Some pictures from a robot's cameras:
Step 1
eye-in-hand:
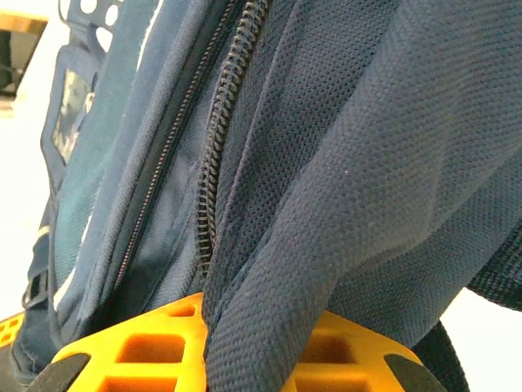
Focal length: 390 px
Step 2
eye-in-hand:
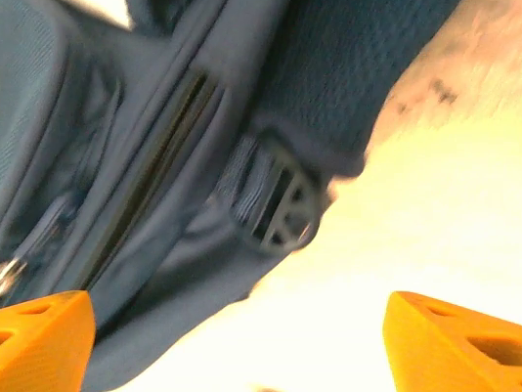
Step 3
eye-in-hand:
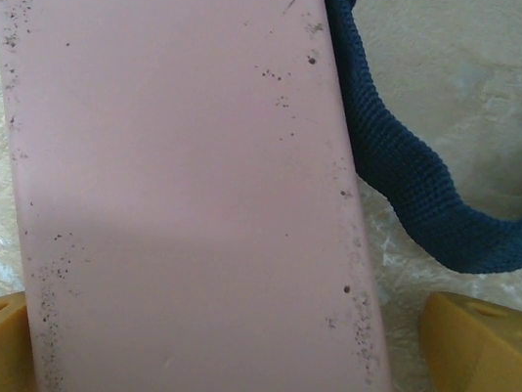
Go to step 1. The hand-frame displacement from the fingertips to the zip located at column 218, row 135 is 0.4 centimetres to the left, 4.6 centimetres up and 0.1 centimetres back.
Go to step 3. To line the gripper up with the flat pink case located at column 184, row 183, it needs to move 1.0 centimetres to the left.
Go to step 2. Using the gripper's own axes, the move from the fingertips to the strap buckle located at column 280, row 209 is 1.2 centimetres to the right, 0.9 centimetres up and 3.1 centimetres forward.
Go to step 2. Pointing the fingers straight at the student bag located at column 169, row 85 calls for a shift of 2.2 centimetres to the left and 4.2 centimetres up.
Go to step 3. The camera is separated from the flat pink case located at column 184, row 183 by 7.3 centimetres.
